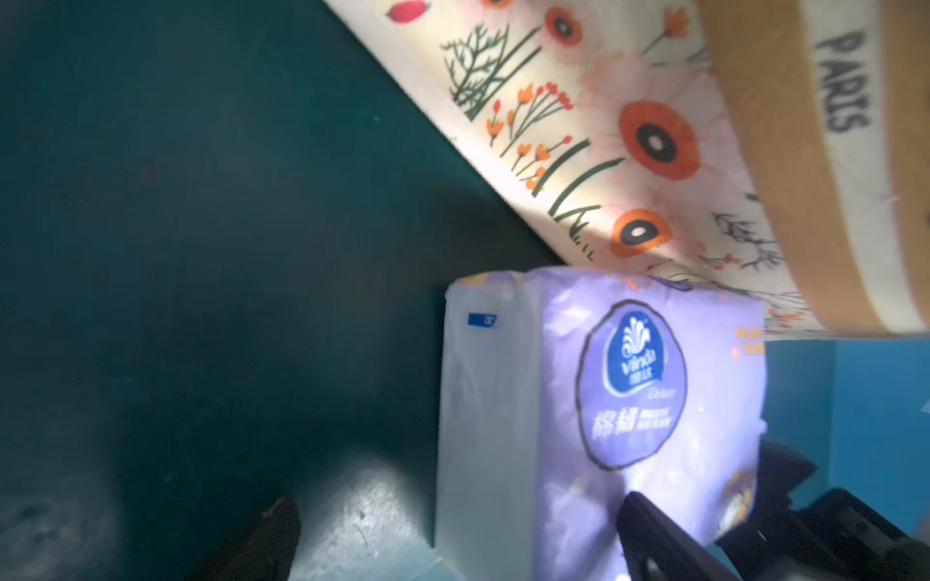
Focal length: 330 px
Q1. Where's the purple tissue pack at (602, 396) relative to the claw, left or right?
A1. Right.

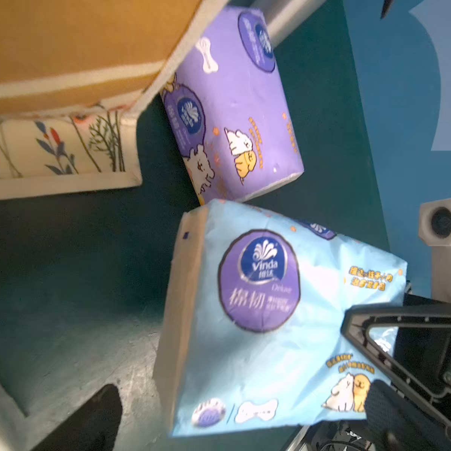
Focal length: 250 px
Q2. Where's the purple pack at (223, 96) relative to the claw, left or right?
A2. Left.

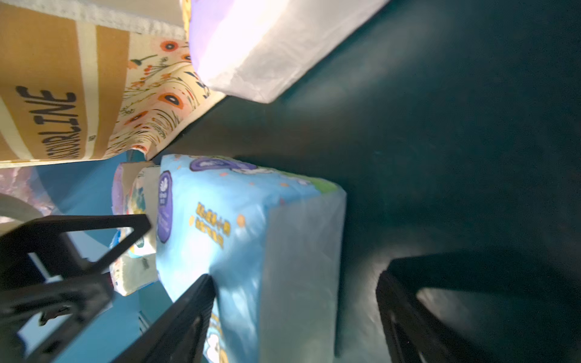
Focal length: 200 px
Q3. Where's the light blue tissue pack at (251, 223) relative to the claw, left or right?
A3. Left.

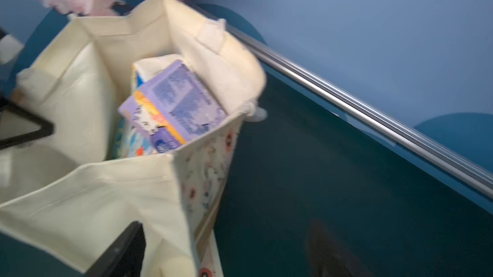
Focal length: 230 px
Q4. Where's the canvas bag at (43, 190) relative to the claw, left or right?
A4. Left.

